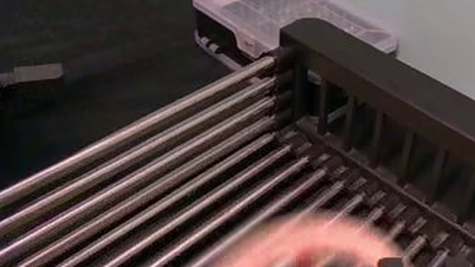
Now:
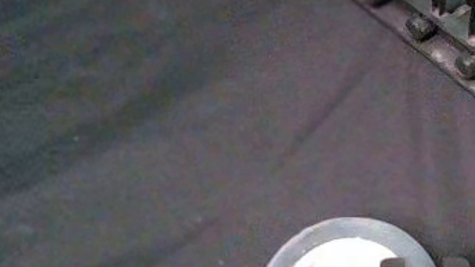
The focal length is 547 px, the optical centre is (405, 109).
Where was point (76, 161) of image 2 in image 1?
out of view
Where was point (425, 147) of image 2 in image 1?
out of view
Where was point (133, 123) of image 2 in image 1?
out of view
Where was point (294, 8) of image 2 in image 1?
out of view
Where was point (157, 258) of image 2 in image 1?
out of view
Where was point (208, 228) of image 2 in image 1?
out of view
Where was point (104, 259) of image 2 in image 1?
out of view
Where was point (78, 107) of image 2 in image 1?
out of view
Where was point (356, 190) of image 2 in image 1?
out of view
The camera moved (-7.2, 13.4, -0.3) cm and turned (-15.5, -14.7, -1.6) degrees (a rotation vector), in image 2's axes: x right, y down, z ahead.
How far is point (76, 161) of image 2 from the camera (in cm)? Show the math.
Same point in image 1: out of view, so can't triangulate
Depth by eye ~ 22.9 cm
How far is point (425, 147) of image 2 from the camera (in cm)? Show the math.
Same point in image 1: out of view, so can't triangulate
Depth by eye ~ 22.8 cm
